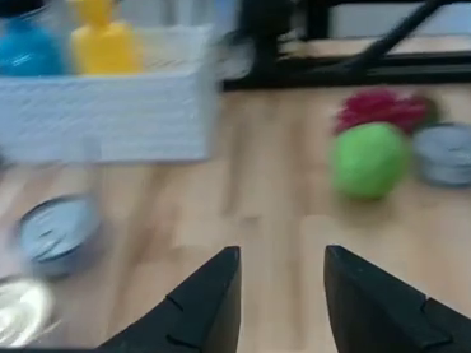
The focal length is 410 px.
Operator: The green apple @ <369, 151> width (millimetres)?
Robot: 76
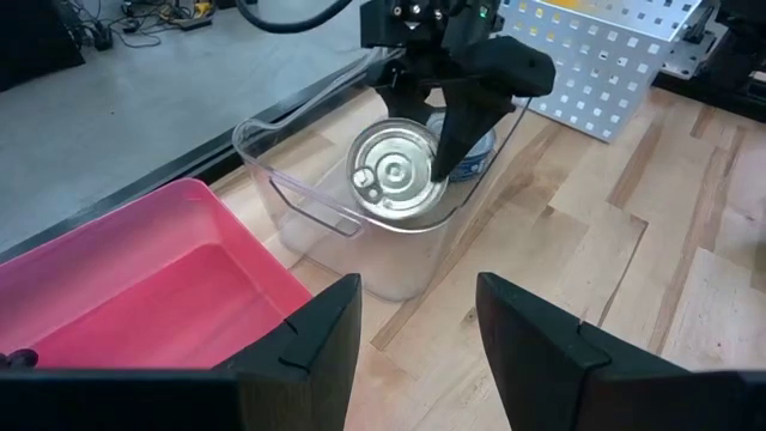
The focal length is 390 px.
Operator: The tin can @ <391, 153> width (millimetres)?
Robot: 71
